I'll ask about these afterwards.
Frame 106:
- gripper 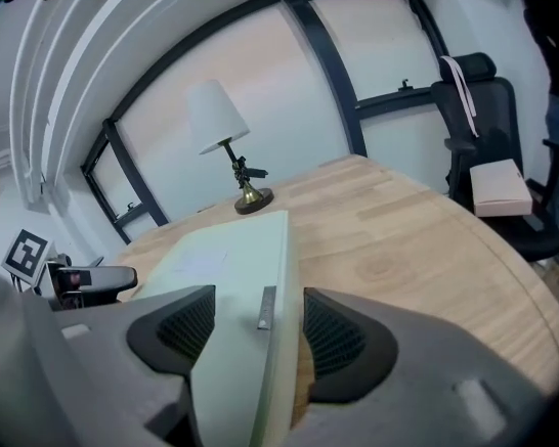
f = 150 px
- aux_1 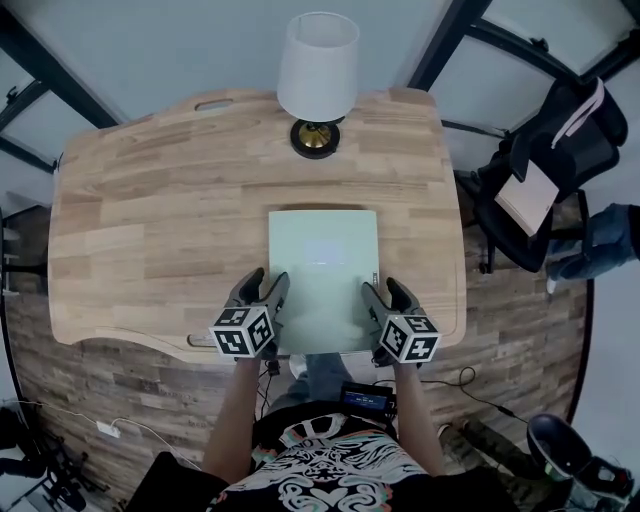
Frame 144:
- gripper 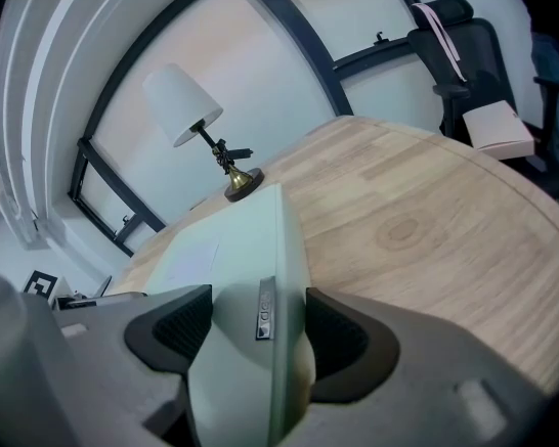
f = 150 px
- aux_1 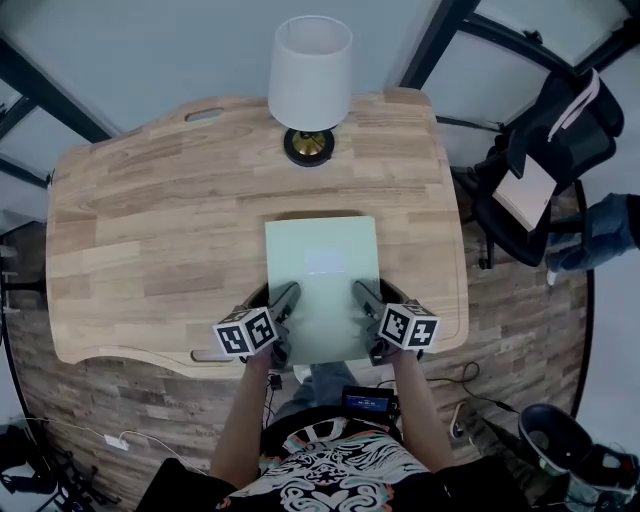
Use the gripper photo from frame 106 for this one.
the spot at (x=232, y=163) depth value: 40.5cm
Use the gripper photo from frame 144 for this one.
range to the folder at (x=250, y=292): 9.5cm
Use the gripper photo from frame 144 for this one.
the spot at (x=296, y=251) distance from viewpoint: 11.8cm
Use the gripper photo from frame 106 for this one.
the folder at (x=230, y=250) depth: 19.8cm
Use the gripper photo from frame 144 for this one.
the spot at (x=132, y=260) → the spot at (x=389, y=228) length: 108.6cm
